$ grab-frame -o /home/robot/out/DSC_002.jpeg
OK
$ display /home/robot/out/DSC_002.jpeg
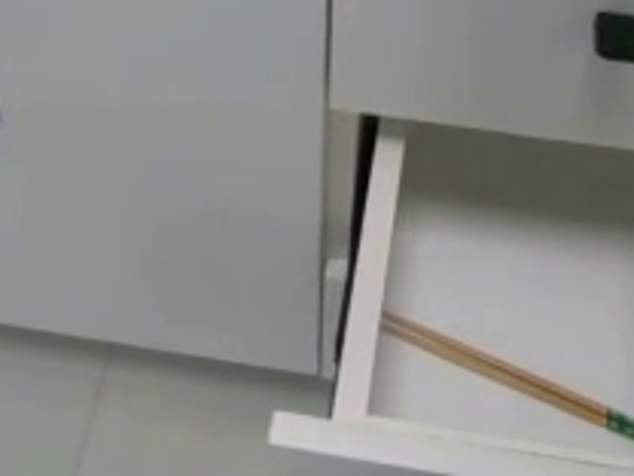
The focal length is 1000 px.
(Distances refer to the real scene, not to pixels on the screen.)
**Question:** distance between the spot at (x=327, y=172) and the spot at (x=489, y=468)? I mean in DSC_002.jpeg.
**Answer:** 0.225 m.

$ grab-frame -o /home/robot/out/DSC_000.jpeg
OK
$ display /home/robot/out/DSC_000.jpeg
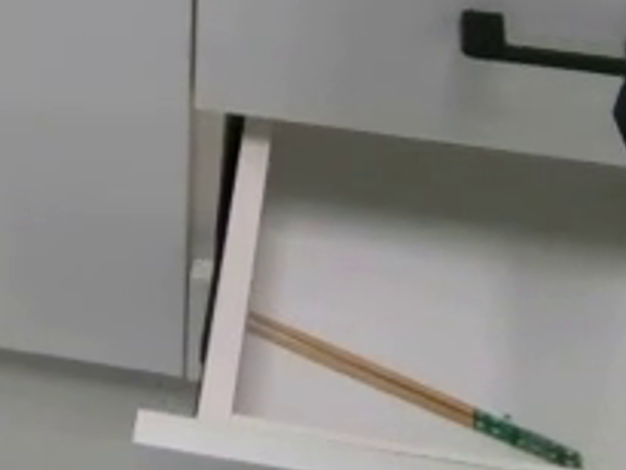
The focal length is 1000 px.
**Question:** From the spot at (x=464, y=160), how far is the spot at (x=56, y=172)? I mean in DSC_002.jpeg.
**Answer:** 0.303 m.

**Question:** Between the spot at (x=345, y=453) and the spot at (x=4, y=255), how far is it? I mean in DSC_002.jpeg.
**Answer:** 0.414 m.

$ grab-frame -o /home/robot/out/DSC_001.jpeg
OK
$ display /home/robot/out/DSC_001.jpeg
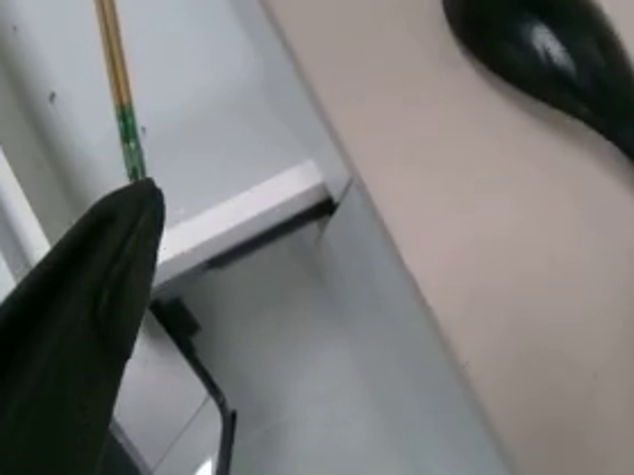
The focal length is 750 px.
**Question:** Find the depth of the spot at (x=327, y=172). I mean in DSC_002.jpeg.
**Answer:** 0.633 m.

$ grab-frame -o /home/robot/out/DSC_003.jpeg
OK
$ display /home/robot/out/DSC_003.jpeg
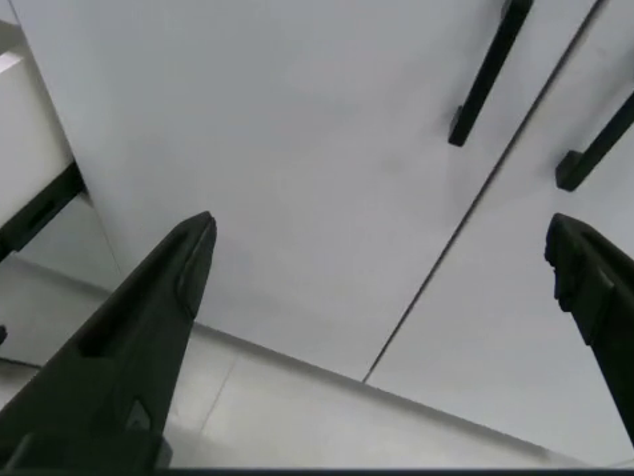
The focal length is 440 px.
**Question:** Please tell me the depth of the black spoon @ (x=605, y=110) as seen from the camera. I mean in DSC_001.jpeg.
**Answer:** 0.197 m.

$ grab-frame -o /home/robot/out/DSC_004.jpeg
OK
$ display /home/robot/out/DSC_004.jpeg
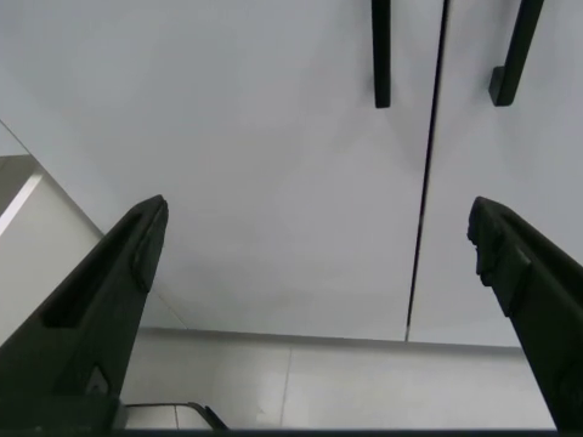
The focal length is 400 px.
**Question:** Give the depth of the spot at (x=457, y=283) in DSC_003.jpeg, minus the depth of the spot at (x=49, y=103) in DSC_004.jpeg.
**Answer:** 0.078 m.

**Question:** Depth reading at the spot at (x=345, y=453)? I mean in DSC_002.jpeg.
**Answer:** 0.484 m.

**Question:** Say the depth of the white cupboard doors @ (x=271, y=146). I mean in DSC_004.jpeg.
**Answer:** 0.352 m.

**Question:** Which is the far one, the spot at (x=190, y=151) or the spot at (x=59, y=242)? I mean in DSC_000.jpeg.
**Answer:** The spot at (x=59, y=242).

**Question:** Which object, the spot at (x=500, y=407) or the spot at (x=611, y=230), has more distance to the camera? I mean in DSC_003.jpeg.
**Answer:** The spot at (x=500, y=407).

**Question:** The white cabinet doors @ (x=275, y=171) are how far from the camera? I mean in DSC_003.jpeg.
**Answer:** 0.386 m.

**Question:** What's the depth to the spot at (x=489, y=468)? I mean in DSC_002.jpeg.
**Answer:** 0.484 m.

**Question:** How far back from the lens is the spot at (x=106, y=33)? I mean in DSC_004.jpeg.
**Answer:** 0.286 m.

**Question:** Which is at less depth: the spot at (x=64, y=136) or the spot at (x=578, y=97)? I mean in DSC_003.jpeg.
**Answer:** The spot at (x=578, y=97).

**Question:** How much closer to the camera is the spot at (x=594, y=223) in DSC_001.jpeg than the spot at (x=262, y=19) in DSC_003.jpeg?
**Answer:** 0.069 m.

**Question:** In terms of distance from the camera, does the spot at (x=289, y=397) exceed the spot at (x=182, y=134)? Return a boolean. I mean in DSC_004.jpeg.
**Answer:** True

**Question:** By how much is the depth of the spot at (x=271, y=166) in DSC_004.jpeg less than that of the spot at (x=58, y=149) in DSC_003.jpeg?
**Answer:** 0.099 m.

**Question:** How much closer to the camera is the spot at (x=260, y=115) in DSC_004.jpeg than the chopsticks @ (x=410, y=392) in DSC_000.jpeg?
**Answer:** 0.364 m.

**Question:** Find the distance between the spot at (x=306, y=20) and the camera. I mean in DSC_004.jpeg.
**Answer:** 0.262 m.

